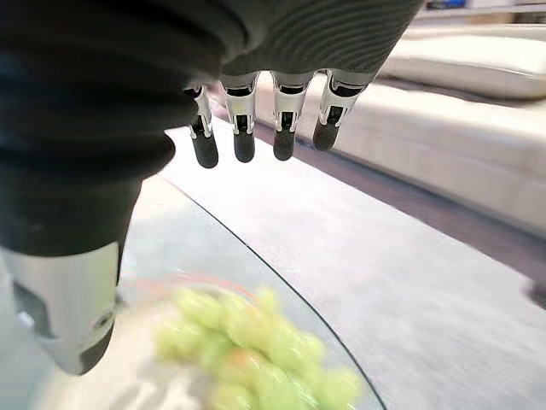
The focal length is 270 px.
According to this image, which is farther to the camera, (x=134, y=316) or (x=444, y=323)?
(x=444, y=323)

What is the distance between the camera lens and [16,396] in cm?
23.1

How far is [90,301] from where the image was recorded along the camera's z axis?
0.255 ft

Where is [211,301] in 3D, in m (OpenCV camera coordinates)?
(-0.044, 0.072, 0.230)

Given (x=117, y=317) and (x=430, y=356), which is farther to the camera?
(x=430, y=356)

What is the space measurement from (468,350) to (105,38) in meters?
0.817

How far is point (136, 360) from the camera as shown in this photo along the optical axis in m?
0.219

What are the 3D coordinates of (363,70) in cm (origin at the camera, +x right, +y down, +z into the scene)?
(3.5, -5.2, 9.5)

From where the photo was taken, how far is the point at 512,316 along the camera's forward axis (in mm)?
677

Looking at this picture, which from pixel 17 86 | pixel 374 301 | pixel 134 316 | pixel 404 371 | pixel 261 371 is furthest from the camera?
pixel 374 301

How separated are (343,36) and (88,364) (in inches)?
5.27

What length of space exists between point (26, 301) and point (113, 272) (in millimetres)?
21

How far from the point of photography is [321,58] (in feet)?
0.283

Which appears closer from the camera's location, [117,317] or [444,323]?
[117,317]

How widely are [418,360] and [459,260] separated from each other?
1.312ft

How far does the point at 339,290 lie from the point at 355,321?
95 millimetres

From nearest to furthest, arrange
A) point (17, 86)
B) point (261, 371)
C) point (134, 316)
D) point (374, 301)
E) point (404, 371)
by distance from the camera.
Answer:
point (17, 86) < point (261, 371) < point (134, 316) < point (404, 371) < point (374, 301)

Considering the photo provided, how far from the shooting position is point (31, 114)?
3.9 centimetres

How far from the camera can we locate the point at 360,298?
72.1 cm

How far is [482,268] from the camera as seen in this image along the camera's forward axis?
80.6 centimetres

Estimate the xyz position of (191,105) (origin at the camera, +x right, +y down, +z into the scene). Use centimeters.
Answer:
(-1.7, -2.7, 6.5)

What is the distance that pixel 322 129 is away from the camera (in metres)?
0.169

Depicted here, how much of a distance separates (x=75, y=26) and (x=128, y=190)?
0.097 feet
